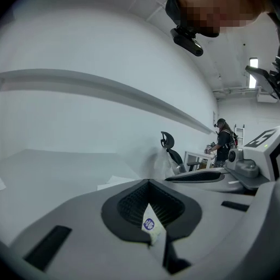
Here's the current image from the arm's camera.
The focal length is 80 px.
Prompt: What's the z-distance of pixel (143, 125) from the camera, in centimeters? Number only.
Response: 105.3

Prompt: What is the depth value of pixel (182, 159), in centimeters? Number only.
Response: 165.2

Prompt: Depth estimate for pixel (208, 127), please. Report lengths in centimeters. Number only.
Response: 202.0

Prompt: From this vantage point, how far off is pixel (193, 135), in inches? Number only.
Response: 70.1

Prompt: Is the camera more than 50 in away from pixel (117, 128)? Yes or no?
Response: no

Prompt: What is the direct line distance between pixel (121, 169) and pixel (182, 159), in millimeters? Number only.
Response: 1553

